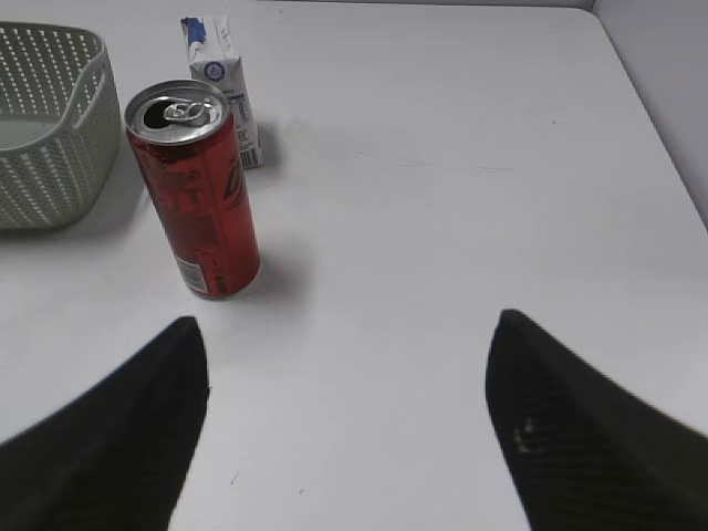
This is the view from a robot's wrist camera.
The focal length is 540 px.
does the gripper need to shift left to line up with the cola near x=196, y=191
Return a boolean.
True

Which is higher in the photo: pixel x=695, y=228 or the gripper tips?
Pixel x=695, y=228

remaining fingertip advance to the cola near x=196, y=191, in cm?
17.7 cm

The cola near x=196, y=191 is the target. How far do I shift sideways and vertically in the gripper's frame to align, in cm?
7.9 cm left; 2.0 cm down

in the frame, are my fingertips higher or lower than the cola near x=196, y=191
Lower

